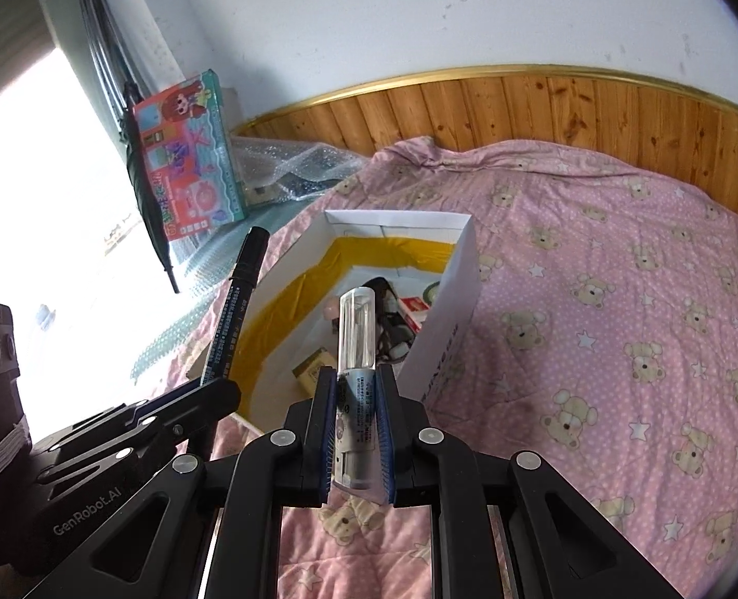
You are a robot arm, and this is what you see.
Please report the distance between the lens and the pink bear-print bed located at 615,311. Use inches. That's 12.6 in.
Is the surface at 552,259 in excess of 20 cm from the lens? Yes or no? Yes
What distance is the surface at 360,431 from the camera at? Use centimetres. Somewhere near 11.3 cm.
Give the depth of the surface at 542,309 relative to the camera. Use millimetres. 366 mm, roughly.
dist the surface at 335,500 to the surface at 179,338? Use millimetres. I get 492 mm.
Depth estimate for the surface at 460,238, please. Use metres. 0.325 m.
